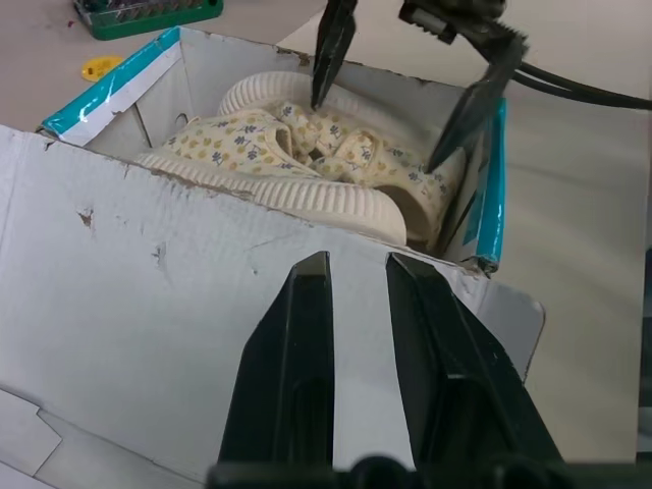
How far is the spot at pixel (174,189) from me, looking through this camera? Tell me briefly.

Close to 154 millimeters.

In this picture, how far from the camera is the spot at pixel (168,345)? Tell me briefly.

Estimated at 159 millimeters.

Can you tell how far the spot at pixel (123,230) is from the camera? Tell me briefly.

Somewhere near 157 millimeters.

